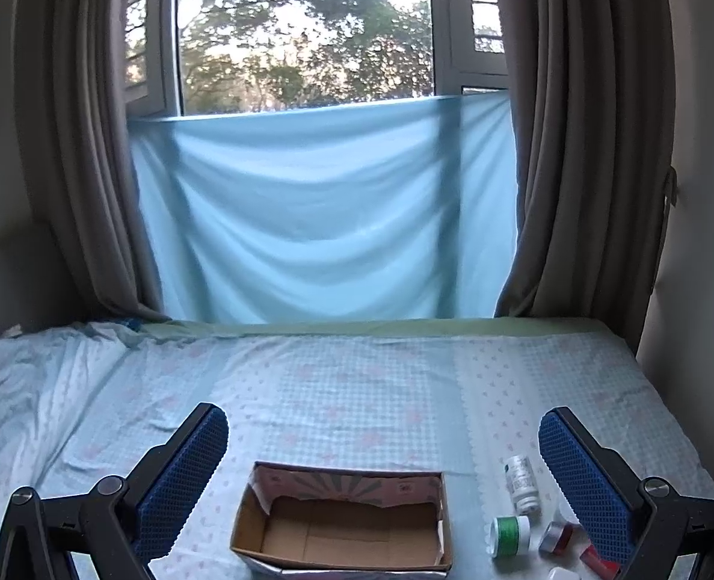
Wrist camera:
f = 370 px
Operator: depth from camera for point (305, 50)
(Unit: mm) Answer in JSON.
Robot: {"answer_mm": 906}
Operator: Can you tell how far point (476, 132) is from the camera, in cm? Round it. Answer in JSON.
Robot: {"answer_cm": 93}
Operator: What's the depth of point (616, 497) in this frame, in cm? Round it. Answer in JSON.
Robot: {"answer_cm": 6}
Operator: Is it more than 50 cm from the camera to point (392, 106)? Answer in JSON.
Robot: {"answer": true}
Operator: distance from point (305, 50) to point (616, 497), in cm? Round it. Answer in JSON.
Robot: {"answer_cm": 115}
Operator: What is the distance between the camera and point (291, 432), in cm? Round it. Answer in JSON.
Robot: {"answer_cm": 69}
